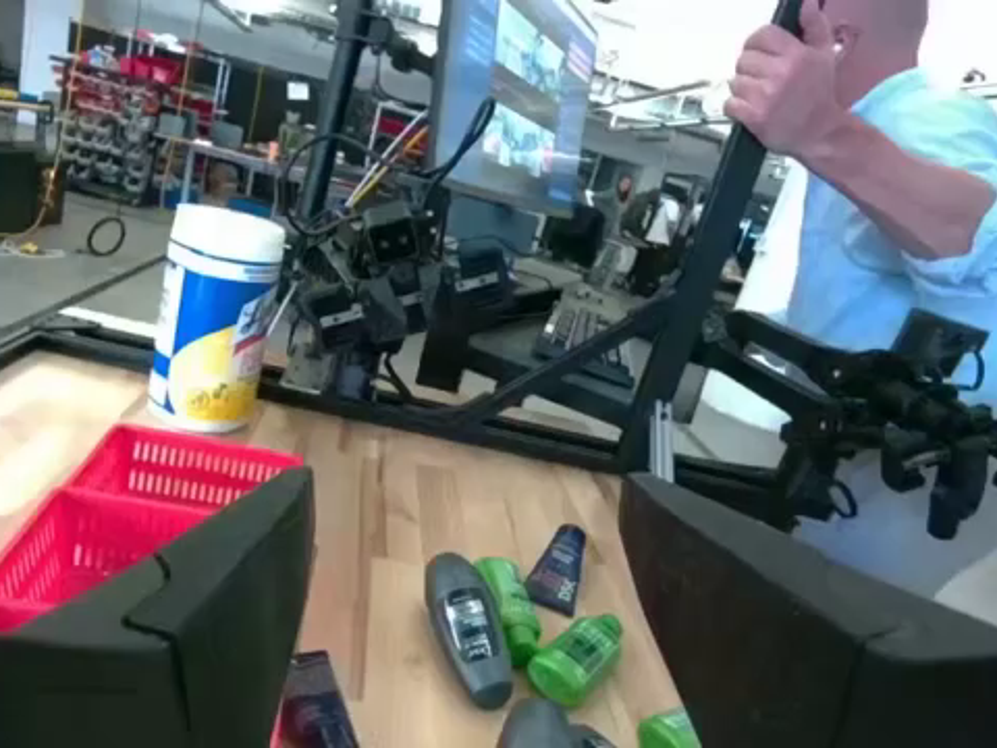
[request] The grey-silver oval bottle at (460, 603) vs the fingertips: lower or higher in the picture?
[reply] Lower
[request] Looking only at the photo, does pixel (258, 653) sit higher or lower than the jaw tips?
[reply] Lower
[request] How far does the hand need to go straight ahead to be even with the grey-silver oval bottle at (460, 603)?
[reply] Roughly 0.274 m
